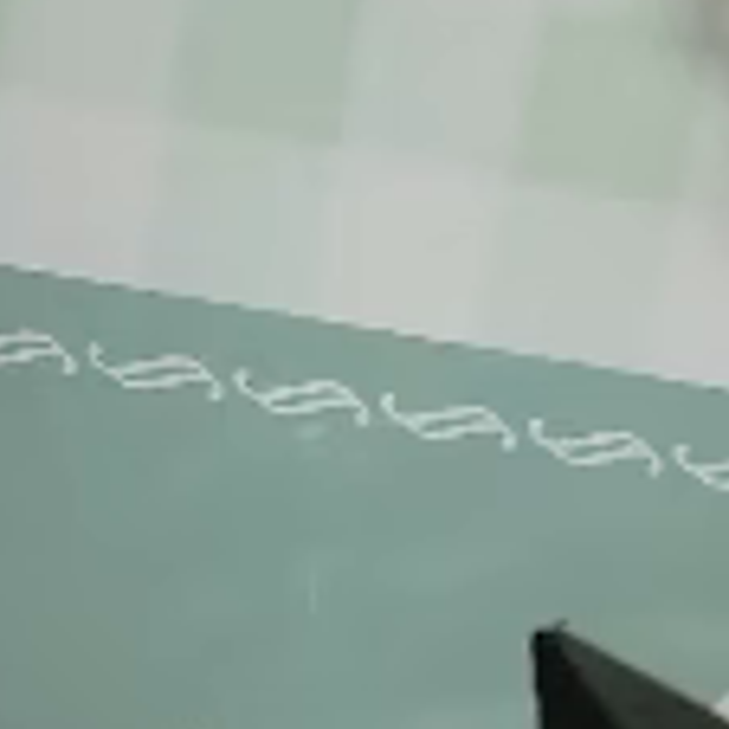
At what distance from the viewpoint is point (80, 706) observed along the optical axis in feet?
1.194

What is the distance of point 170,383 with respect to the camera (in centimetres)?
35.5

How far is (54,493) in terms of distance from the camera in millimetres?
357

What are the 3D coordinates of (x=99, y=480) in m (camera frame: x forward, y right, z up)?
(0.357, -0.065, -0.028)

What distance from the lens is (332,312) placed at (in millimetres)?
354

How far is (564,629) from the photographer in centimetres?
36.9

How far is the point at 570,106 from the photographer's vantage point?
34.9 cm

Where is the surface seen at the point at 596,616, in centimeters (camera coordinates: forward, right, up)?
(37.0, 5.7, -6.2)

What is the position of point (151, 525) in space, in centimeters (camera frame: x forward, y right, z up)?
(35.9, -5.2, -4.0)

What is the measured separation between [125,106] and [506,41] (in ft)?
0.293

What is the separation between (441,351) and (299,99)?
0.069 metres

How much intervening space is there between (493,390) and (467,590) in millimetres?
50

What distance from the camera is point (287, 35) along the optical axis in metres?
0.342

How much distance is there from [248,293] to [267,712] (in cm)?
10.5

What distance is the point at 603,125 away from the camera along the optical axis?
0.350 meters

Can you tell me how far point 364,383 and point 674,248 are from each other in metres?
0.080

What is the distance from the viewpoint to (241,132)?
34.5 cm
